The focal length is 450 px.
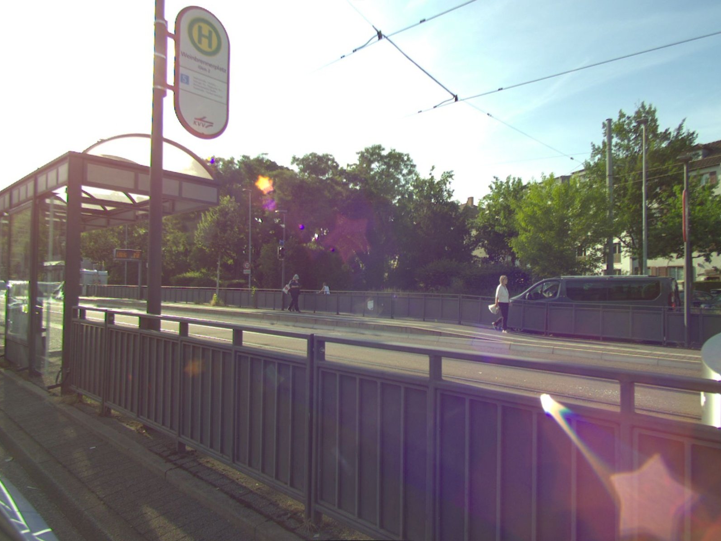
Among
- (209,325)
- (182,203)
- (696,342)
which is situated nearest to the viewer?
(182,203)

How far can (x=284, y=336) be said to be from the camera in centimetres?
1334

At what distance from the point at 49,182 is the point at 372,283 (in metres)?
30.5

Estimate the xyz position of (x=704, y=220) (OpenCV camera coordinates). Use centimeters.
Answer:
(1644, -233, 2142)

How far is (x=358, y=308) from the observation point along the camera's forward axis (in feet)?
58.9

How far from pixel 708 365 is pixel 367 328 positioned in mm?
8332

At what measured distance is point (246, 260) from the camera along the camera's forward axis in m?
40.4

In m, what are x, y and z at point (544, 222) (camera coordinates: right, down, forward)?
(9.88, -2.54, 24.13)

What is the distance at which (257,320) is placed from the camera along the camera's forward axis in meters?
17.6

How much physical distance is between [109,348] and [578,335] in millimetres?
11396

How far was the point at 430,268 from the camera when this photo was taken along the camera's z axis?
95.3 ft

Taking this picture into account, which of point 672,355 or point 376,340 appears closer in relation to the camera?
point 672,355

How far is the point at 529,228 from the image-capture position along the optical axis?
86.2 ft

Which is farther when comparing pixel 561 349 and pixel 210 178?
pixel 561 349

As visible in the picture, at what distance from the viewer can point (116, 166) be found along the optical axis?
529 centimetres

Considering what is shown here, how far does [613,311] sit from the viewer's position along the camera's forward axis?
11.9m

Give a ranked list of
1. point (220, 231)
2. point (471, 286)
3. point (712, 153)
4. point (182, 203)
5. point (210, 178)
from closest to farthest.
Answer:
point (210, 178) < point (182, 203) < point (220, 231) < point (471, 286) < point (712, 153)

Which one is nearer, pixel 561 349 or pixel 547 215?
pixel 561 349

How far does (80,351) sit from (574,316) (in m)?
11.8

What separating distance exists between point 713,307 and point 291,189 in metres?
25.0

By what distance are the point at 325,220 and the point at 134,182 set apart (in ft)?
90.7

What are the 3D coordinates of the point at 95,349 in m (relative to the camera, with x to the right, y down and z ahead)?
(-4.69, 1.35, 7.99)

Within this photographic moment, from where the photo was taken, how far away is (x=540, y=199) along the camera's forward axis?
957 inches
